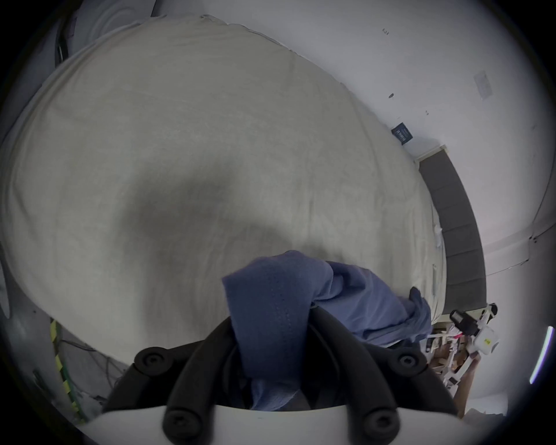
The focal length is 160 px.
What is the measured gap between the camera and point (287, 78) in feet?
1.033

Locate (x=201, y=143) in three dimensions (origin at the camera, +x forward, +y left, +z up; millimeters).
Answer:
(167, 90, 94)

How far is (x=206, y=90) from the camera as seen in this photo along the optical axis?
0.186 metres

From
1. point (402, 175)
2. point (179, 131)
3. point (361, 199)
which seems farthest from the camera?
point (402, 175)

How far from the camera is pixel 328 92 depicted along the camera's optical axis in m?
0.418

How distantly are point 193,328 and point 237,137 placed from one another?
0.226 m

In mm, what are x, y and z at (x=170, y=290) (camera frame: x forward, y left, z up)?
(122, 98, -62)

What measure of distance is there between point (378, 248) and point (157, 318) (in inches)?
14.46

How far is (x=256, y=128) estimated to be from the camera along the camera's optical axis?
0.211 metres

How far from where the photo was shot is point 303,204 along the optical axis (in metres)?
0.218

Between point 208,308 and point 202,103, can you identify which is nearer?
point 208,308

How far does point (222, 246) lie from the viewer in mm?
156

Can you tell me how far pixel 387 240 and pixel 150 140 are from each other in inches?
17.93

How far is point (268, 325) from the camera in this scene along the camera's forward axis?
0.066 meters

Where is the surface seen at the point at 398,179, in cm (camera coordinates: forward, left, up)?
(48.5, -44.1, 15.8)

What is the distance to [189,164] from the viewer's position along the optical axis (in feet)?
0.511

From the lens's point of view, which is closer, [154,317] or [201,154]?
[154,317]

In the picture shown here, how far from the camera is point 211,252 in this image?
149mm

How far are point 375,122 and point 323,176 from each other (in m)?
0.675

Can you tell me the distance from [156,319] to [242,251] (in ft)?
0.371

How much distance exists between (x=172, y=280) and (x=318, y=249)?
17.4 cm

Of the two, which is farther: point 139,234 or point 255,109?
point 255,109

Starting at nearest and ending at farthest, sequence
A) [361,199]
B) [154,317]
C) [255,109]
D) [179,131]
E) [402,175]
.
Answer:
[154,317], [179,131], [255,109], [361,199], [402,175]
